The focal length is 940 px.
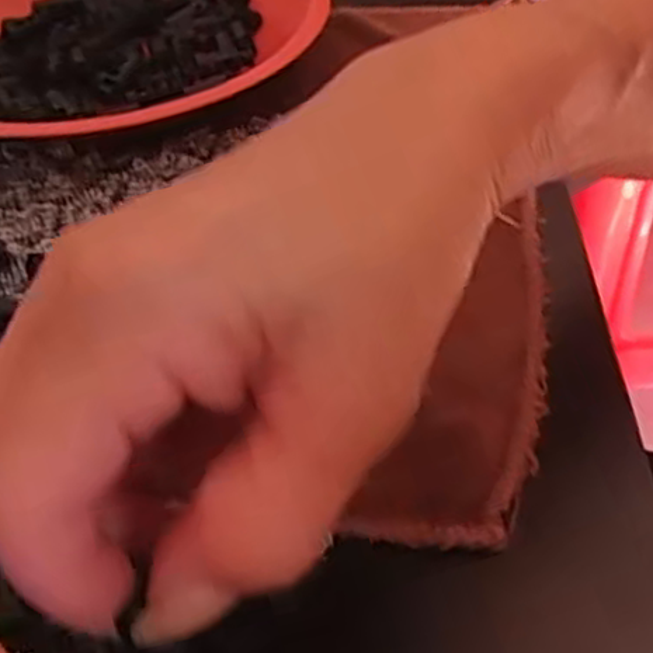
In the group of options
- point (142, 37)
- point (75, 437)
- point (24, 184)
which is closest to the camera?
point (75, 437)

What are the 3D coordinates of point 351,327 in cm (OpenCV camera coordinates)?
(0.4, 0.0, 16.9)

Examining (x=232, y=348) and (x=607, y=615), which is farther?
(x=607, y=615)

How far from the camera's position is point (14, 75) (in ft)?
1.309

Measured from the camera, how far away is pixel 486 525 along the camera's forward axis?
24.3cm

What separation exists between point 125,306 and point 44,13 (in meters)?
0.323

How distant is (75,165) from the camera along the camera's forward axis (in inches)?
14.29

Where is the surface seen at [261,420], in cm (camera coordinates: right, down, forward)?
(-1.2, 1.7, 17.3)

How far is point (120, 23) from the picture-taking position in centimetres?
41.9

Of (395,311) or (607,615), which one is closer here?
(395,311)

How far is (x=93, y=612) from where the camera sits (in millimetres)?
179

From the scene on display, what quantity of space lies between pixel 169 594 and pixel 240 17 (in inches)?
12.44

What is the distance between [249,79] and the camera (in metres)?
0.347

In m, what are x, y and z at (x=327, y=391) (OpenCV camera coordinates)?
(0.000, 0.011, 0.168)

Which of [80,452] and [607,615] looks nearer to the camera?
[80,452]

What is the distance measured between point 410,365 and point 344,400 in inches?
0.59

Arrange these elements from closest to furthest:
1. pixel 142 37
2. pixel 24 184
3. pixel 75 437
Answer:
pixel 75 437
pixel 24 184
pixel 142 37

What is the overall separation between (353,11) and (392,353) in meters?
0.294

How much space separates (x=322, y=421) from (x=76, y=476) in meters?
0.043

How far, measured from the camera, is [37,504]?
0.160m

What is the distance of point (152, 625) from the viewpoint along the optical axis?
18.0 cm

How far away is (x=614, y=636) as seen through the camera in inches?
14.01

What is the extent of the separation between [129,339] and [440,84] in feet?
0.274
